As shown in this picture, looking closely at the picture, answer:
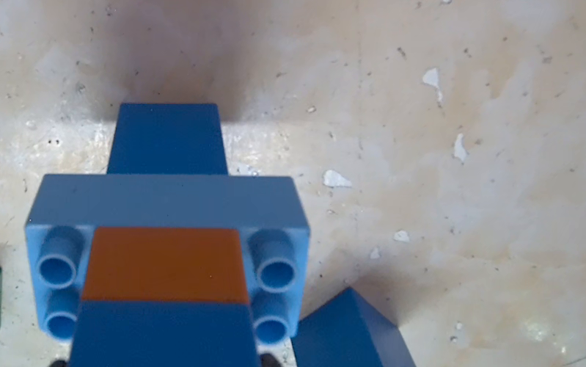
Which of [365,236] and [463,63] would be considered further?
[365,236]

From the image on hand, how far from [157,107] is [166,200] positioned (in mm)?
47

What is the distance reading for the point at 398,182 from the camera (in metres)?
0.189

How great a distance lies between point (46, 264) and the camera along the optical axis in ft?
0.342

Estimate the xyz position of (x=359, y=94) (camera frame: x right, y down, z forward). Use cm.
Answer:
(1.9, -2.7, 16.7)

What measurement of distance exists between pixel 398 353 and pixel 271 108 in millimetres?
100

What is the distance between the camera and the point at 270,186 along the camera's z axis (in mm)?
124

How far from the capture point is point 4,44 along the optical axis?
13.1 cm

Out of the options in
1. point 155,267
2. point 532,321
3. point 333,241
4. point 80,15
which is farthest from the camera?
point 532,321

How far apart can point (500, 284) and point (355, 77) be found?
105 mm

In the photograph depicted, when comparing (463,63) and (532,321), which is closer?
(463,63)

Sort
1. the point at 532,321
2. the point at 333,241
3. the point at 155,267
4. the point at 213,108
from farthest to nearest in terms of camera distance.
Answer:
the point at 532,321 > the point at 333,241 > the point at 213,108 > the point at 155,267

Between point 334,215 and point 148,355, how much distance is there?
0.115m

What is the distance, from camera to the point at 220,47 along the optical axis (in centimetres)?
14.8

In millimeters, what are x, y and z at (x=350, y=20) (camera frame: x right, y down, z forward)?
(16, -46, 152)

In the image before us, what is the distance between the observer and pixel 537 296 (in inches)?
9.09

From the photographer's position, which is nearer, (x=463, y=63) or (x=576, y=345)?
(x=463, y=63)

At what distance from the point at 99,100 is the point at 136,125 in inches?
0.72

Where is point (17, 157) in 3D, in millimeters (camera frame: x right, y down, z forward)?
(-93, -7, 152)

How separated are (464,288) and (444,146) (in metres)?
0.063

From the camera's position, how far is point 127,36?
0.139 m

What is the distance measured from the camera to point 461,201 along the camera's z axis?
0.198 m

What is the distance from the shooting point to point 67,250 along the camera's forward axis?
10.3 centimetres
